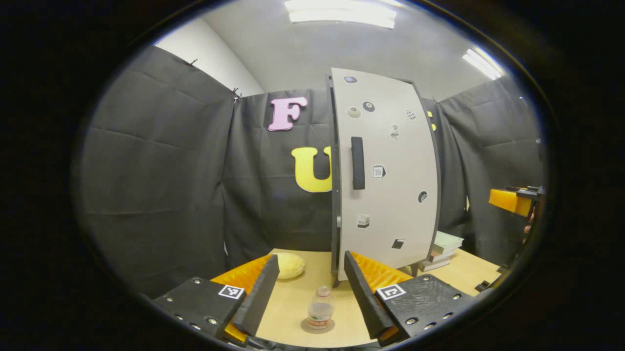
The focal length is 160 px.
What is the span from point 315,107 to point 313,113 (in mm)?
86

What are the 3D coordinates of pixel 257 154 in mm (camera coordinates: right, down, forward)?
(-393, -198, 1062)

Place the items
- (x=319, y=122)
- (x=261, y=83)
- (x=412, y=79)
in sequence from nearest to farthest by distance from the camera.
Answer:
(x=319, y=122) → (x=412, y=79) → (x=261, y=83)

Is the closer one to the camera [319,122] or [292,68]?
[319,122]

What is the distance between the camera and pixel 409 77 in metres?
1.606

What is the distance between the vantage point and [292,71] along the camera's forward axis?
6.450 feet

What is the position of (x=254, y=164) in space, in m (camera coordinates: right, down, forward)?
(-0.407, -0.120, 1.045)

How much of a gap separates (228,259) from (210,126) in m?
1.122

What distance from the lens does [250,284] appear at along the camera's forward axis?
8.4 centimetres

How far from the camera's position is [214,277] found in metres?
0.724

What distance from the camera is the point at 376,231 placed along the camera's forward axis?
40.7 centimetres

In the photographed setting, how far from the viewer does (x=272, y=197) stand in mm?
1009

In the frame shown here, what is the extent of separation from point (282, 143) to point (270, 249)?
868mm

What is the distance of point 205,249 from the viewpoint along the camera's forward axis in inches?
29.36

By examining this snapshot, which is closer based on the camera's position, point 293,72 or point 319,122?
point 319,122

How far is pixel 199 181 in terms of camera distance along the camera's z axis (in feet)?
2.611

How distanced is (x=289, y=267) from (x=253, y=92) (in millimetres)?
2737
